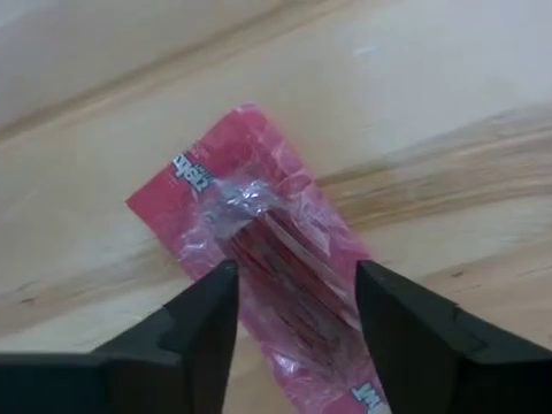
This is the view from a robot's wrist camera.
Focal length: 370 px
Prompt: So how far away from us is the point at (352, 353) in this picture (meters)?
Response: About 0.121 m.

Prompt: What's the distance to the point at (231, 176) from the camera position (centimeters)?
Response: About 11.7 cm.

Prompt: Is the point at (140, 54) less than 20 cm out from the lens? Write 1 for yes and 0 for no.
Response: 1

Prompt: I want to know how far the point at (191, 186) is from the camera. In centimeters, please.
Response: About 11.9 cm.

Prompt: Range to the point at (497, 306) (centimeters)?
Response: About 13.2 cm.

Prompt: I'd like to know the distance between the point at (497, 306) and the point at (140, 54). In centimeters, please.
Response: About 15.0 cm.

